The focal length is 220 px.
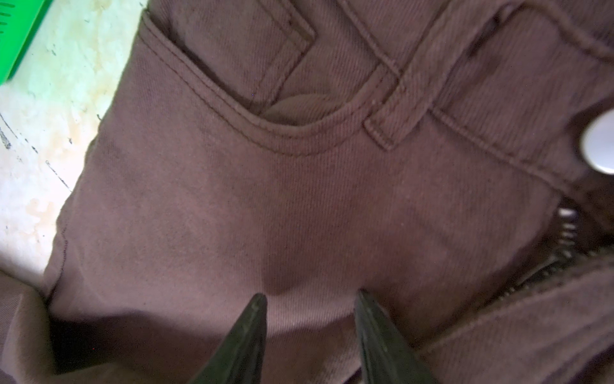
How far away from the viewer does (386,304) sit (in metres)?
0.094

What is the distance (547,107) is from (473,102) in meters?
0.020

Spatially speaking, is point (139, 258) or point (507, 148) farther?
point (139, 258)

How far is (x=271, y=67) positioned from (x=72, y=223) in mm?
177

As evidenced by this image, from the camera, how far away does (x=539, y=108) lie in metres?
0.070

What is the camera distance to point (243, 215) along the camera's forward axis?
0.109 metres

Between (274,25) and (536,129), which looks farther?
(274,25)

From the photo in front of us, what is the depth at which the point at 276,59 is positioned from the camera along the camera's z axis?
0.318 feet

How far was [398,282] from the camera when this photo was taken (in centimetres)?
9.2

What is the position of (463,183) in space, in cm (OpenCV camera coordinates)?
(5.9, -0.2, 8.1)

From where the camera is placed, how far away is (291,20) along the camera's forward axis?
93mm

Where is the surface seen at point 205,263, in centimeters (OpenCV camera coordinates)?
(-5.6, 3.8, 11.8)

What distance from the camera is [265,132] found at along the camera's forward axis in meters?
0.098

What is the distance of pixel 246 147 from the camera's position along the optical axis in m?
0.103

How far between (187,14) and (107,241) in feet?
0.442

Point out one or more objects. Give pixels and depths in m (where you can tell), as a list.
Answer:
- slipping waist (482,109): 0.075 m
- pale button (600,146)

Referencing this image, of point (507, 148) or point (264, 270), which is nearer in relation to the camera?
point (507, 148)

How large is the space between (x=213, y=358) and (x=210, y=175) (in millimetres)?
74
